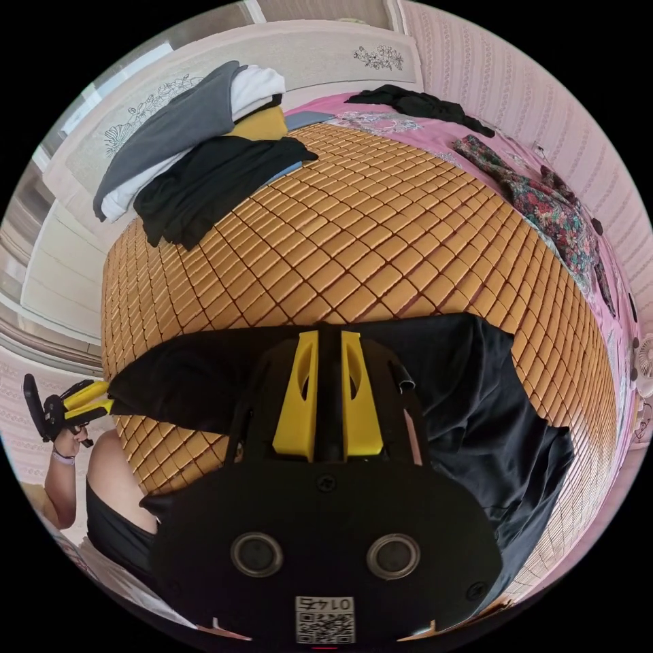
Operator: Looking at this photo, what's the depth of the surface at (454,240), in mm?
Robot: 194 mm
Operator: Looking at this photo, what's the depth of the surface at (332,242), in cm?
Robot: 21.2 cm
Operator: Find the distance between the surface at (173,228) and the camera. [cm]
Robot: 22.6 cm
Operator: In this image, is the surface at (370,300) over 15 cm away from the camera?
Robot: Yes
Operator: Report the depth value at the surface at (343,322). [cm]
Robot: 18.3 cm
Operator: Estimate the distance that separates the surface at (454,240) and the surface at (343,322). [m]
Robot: 0.183 m
